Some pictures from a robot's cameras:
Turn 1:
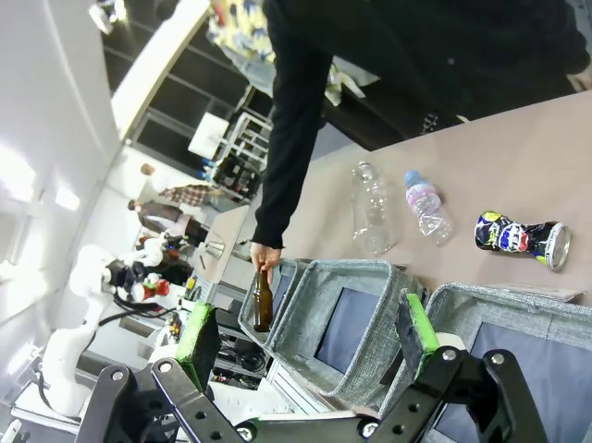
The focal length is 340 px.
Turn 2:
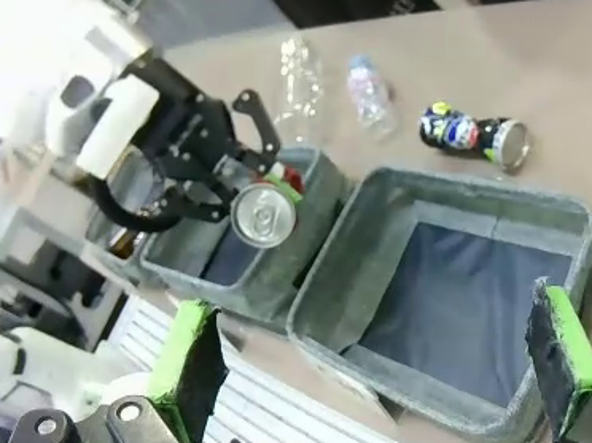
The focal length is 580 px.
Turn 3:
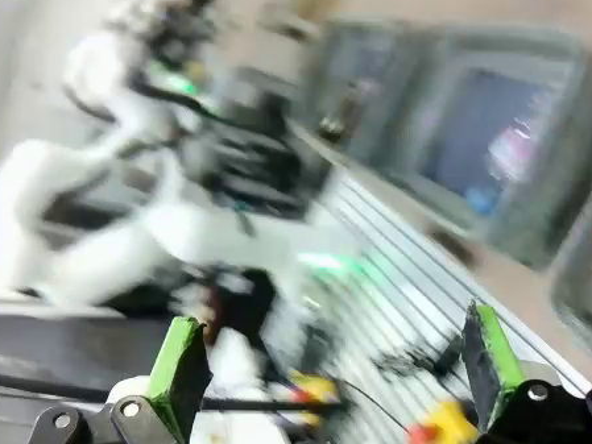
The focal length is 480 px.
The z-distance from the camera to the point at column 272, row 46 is 314.3 centimeters.
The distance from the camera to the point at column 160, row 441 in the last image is 9.4 centimeters.
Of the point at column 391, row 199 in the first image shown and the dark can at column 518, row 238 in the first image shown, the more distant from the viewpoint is the point at column 391, row 199 in the first image shown.
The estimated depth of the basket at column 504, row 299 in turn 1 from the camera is 31.6 centimeters.
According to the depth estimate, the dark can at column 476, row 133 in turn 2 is 62.3 centimeters from the camera.
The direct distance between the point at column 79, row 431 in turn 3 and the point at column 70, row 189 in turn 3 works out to 89.6 centimeters.
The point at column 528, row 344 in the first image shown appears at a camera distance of 31.5 centimeters.
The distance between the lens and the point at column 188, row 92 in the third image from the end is 539.4 centimeters.
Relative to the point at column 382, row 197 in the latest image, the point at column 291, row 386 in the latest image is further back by 30.0 centimeters.
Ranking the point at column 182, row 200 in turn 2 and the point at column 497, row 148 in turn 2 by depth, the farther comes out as the point at column 497, row 148 in turn 2.
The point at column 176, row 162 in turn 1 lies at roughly 540.3 centimeters from the camera.
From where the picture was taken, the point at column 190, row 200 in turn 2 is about 51.4 centimeters away.
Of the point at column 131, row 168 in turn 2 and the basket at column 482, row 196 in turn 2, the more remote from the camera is the point at column 131, row 168 in turn 2.
